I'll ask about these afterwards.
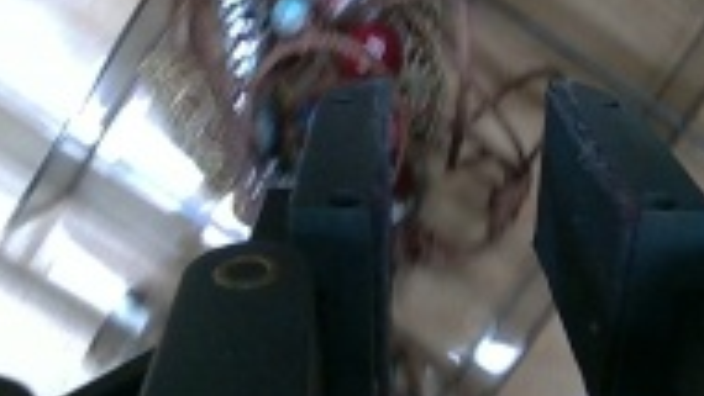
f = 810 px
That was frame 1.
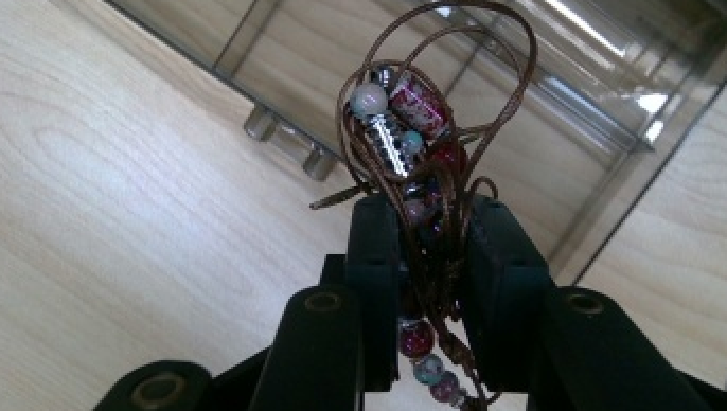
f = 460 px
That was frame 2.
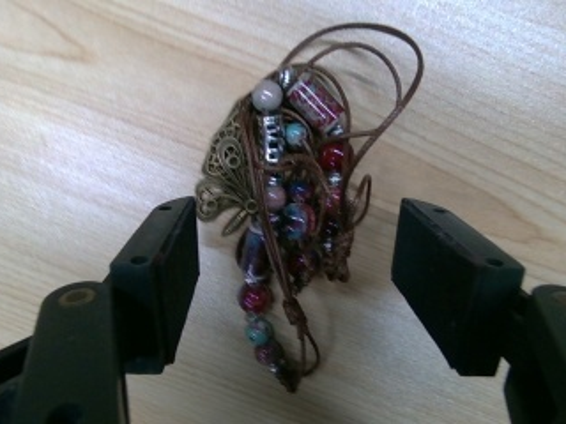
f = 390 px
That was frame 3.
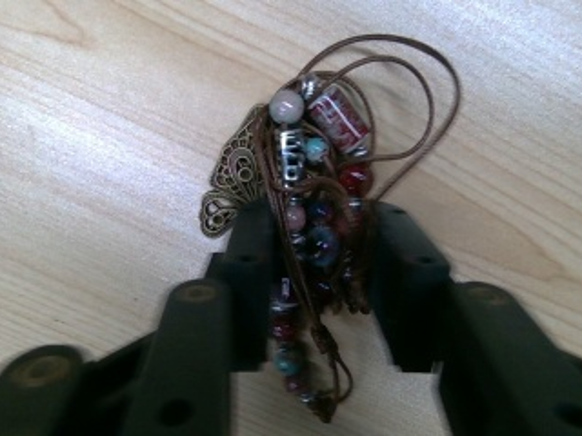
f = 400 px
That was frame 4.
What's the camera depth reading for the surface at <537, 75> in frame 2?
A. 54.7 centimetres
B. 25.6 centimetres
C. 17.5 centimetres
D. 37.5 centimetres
C.
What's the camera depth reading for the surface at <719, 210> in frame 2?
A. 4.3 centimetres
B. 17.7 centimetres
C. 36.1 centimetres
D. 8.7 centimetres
B.
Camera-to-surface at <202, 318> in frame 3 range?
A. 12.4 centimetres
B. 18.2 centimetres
A.
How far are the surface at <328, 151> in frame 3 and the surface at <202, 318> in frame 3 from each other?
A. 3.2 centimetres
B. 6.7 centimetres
B.
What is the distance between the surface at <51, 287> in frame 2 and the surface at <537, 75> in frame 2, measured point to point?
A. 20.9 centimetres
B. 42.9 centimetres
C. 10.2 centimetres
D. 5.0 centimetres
A.
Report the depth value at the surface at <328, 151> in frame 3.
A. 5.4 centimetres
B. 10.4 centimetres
B.
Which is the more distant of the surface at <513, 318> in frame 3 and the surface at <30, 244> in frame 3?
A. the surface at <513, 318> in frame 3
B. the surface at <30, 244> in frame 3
B.
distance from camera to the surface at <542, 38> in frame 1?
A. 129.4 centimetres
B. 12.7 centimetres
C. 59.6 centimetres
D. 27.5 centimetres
B.
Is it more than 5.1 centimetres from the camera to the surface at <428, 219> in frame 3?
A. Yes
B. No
A.
